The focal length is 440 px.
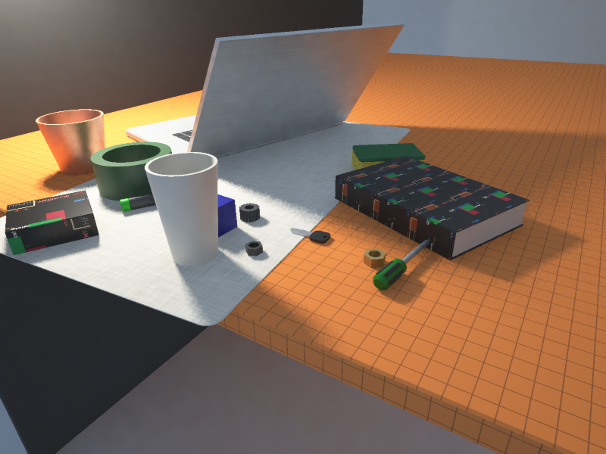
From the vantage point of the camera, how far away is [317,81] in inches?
27.91

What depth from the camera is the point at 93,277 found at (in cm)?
42.2

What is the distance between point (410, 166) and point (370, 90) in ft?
2.24

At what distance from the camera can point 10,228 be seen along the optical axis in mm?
452

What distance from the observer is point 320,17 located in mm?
1658

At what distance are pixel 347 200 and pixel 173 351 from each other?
42.00 inches

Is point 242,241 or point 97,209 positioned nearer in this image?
point 242,241

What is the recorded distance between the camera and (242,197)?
1.911ft

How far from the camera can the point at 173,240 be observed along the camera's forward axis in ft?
1.38

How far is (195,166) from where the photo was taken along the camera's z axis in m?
0.44

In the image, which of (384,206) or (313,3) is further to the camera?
(313,3)

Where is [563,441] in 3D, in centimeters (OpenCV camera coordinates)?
(15.7, 12.9, 26.3)

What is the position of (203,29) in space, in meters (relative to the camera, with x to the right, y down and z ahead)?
(-0.270, -0.537, 1.188)

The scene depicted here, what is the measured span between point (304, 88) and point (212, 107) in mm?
170

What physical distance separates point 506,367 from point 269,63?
18.66 inches

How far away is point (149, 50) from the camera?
1.06m

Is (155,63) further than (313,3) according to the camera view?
No

